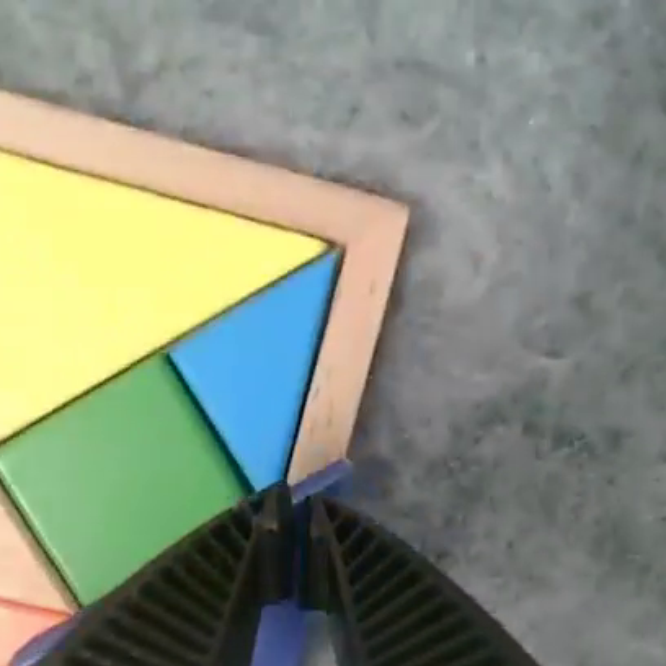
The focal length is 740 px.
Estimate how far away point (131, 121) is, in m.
0.14
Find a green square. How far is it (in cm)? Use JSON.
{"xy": [128, 469], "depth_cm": 13.9}
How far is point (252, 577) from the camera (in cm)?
11.1
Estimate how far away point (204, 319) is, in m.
0.14
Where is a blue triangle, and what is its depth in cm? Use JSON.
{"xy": [247, 366], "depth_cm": 13.9}
